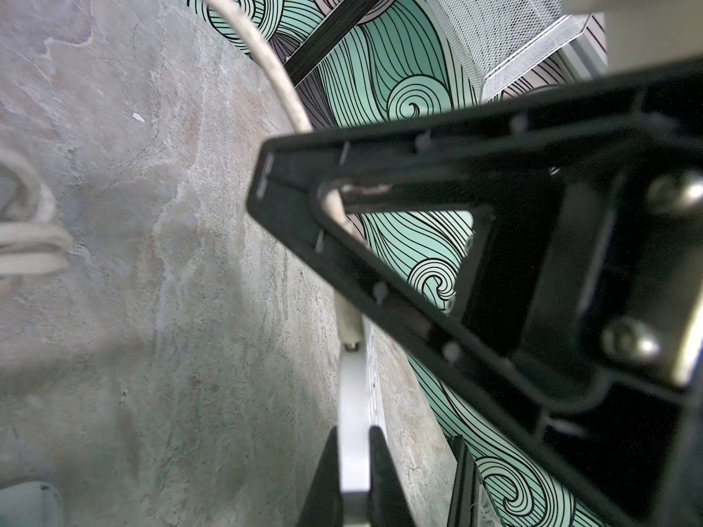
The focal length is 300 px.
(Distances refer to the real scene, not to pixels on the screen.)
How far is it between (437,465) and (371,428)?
37.6cm

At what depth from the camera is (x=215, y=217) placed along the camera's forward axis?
0.27 metres

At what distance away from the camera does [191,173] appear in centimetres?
26.7

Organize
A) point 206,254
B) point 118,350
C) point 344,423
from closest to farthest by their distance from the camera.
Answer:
1. point 344,423
2. point 118,350
3. point 206,254

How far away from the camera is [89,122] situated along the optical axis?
0.21 metres

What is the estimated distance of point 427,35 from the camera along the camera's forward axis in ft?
1.73

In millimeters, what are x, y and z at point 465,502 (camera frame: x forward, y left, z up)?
(398, -156, -308)

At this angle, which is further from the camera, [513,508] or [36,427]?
[513,508]

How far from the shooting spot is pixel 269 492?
0.18m

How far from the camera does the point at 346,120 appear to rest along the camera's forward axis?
1.942ft

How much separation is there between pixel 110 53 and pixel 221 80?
0.16 meters

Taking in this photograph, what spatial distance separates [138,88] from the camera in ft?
0.86

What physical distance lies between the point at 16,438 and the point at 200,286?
0.12 metres

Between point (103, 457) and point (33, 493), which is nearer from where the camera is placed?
point (33, 493)

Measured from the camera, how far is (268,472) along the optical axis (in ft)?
0.62

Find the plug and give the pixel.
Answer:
(350, 326)

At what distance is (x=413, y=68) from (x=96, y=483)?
62.7 centimetres

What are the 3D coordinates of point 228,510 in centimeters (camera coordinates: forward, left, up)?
(15.8, 6.6, -12.5)
